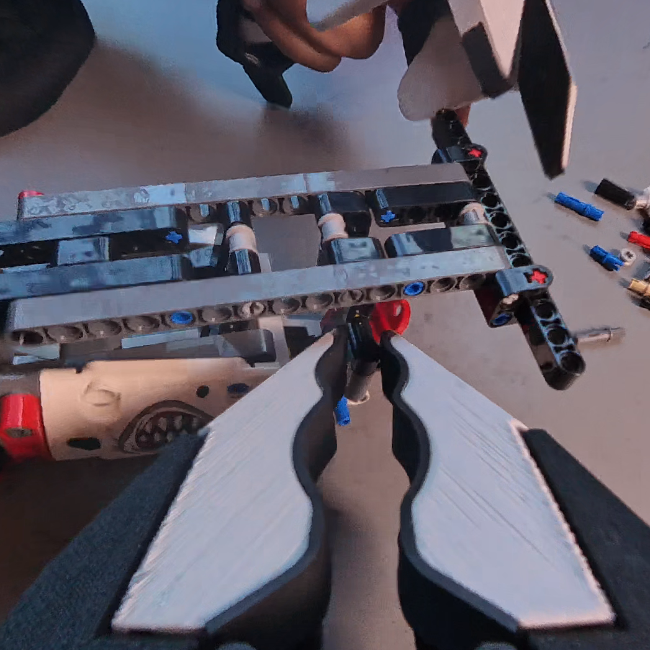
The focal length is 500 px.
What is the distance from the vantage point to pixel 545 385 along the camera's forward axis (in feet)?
0.626

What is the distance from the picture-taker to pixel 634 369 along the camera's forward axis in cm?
19.6

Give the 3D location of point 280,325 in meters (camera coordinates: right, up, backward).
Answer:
(-0.012, -0.002, -0.149)

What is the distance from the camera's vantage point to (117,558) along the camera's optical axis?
0.232 feet

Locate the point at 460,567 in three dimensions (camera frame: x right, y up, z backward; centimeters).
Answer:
(1.9, -3.4, -6.5)

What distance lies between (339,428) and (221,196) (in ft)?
0.282

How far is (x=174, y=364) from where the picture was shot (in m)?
0.134

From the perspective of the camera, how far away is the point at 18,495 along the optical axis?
162 millimetres

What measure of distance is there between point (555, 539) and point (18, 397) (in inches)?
4.86

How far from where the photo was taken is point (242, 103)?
0.276m

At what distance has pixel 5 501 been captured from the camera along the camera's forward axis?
16.1 centimetres

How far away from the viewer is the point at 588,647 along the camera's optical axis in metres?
0.054

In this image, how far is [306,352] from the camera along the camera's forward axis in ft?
0.400

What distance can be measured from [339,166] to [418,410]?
0.181 meters

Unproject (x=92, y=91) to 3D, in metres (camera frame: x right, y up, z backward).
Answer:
(-0.111, 0.111, -0.274)
